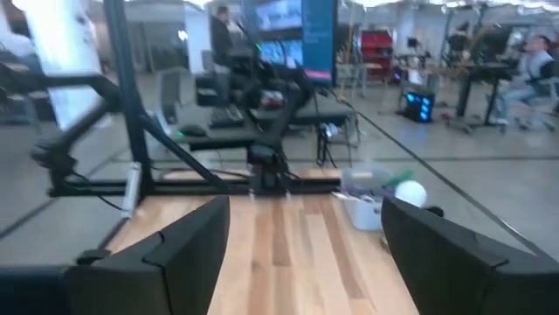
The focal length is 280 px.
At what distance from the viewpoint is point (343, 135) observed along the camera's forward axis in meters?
3.940

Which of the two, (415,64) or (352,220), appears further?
(415,64)

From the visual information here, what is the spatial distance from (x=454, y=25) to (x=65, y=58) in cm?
555.3

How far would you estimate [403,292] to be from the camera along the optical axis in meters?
0.514

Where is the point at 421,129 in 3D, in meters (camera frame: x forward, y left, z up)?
(4.692, -2.338, 0.499)

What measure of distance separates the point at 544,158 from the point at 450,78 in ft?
6.144

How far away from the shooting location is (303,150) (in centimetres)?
350.3

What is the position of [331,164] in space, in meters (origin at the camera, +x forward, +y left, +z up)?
(3.154, -0.567, -0.063)

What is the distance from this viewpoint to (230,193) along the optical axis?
838 mm

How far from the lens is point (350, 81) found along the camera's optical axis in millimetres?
5235

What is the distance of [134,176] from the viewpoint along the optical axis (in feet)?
2.480

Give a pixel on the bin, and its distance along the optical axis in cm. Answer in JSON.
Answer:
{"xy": [371, 197], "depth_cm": 67.8}

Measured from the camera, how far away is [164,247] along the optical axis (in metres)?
0.066

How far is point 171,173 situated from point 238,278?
0.515 meters

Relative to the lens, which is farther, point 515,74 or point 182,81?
point 515,74

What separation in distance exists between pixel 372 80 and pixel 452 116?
1.537 metres

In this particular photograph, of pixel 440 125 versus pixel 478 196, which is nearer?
pixel 478 196

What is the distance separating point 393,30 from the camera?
484.9 centimetres
